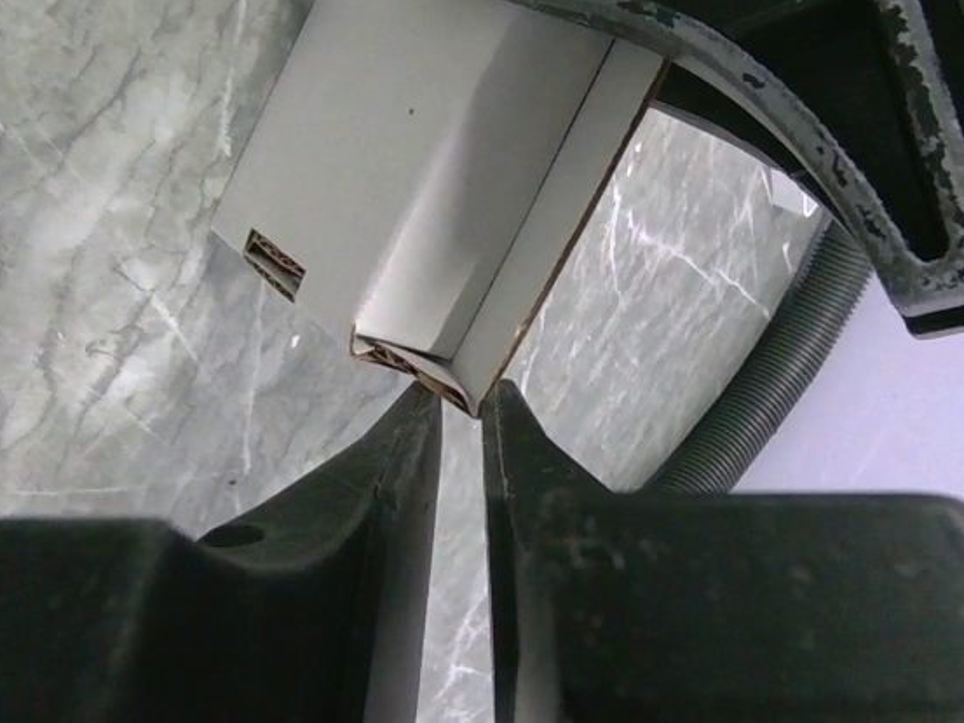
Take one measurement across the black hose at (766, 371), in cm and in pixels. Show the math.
True size ≈ 4.7 cm
Endpoints: (748, 359), (801, 395)
Size in the image = √((801 − 748)² + (395 − 359)²) = 64 px
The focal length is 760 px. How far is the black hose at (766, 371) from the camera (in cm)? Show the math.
Distance = focal length × true size ÷ size in the image = 760 × 4.7 ÷ 64 = 55.8 cm
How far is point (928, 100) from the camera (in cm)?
9.1
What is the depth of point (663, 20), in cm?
10.8
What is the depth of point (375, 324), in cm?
14.4
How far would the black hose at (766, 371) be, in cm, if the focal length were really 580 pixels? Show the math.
Distance = focal length × true size ÷ size in the image = 580 × 4.7 ÷ 64 = 42.6 cm
